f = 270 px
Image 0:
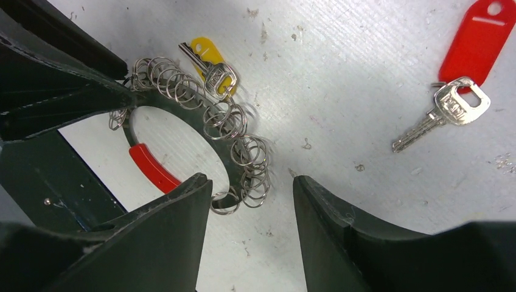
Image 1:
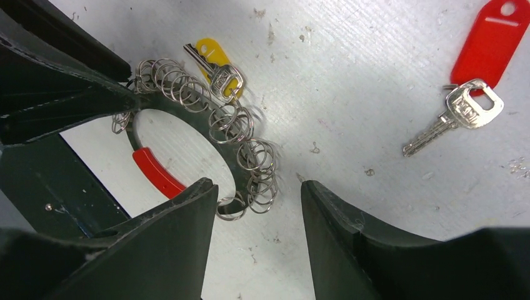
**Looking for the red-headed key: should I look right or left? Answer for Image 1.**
Right.

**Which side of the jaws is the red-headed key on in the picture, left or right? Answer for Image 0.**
Right.

